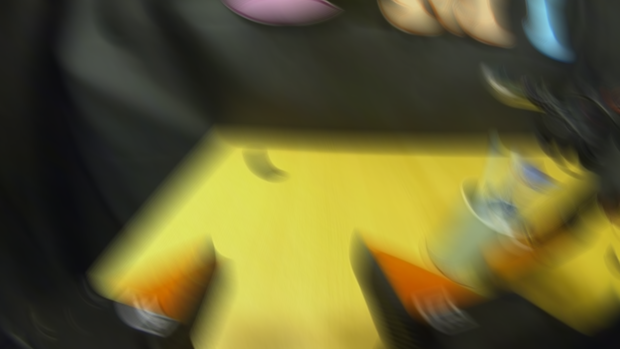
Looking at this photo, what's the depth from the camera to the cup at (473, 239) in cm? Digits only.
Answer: 25.0
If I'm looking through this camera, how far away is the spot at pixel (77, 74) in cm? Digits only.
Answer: 42.3
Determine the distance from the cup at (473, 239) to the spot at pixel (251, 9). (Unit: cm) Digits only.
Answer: 58.0
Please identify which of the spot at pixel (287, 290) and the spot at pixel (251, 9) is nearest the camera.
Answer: spot at pixel (287, 290)
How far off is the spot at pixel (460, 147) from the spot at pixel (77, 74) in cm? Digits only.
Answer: 105.4
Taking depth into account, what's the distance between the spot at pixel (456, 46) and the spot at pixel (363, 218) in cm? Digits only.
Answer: 50.2
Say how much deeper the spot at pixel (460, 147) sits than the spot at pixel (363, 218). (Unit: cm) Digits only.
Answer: 25.0
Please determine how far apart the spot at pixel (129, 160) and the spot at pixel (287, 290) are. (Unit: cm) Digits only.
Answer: 58.2
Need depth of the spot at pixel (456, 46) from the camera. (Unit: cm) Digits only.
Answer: 48.9
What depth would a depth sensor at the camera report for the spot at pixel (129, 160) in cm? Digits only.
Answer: 58.8
